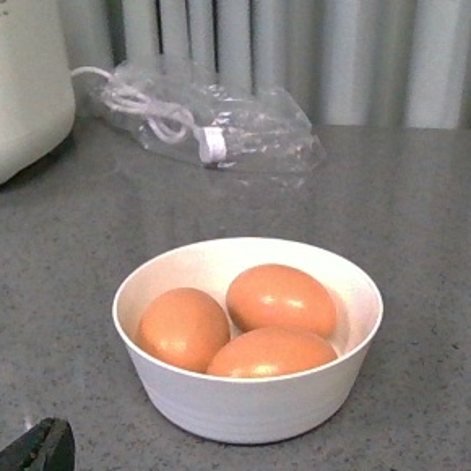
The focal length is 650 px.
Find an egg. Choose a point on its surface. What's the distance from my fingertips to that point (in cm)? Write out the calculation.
Where the fingertips would meet: pixel (323, 440), depth ≈ 10.0 cm
Egg: pixel (273, 351), depth ≈ 26.0 cm
Forward = object depth - fingertip depth = 26.0 - 10.0 = 16.0 cm
Right of the fingertips ≈ -0.7 cm
Down from the fingertips ≈ 0.0 cm
Distance = sqrt(forward^2 + right^2 + down^2) = sqrt(16.0^2 + (-0.7)^2 + 0.0^2) = 16.0 cm
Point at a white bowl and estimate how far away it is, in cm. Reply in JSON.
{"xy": [229, 410], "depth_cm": 25.1}
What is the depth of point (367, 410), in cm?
29.4
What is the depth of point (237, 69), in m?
0.672
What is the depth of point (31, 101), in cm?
49.2
